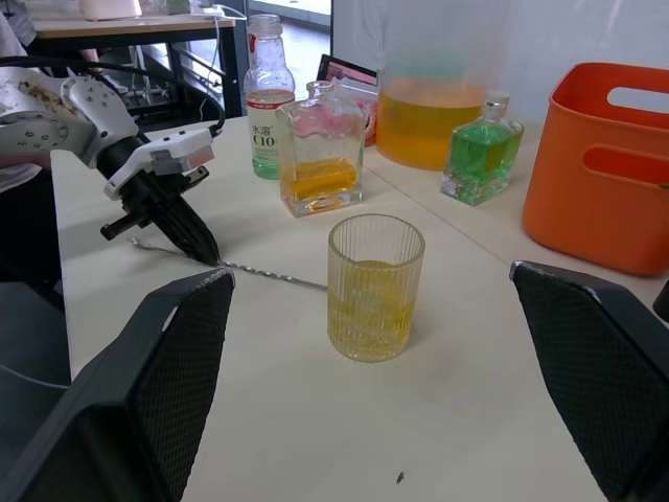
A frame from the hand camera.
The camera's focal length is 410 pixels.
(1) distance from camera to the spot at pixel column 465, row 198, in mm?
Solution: 527 mm
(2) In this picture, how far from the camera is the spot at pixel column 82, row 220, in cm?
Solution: 46.5 cm
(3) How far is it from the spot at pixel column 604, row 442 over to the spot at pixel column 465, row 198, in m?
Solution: 0.483 m
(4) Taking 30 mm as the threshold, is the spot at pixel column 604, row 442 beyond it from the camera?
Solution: yep
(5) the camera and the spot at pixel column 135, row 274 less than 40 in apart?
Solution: yep
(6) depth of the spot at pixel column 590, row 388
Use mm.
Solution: 73 mm
